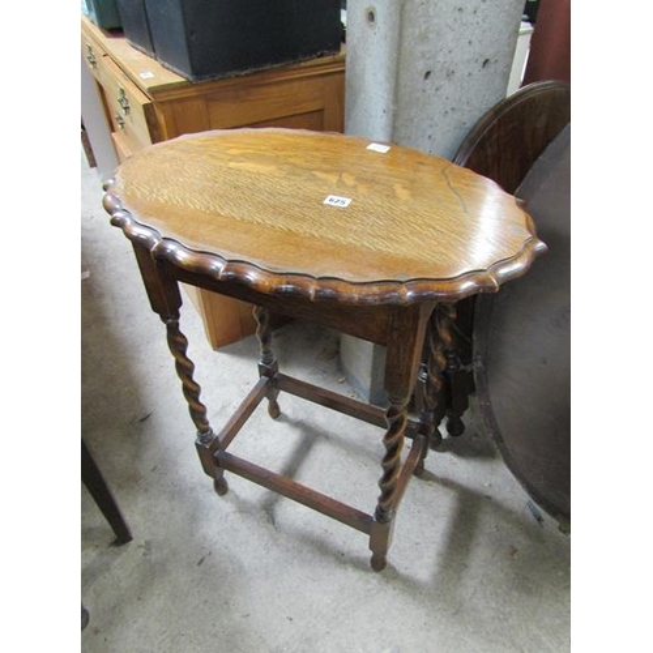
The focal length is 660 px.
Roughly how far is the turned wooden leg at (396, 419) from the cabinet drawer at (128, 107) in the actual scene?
1.20 m
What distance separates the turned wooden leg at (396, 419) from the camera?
1.30 m
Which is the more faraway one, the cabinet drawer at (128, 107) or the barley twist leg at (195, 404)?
the cabinet drawer
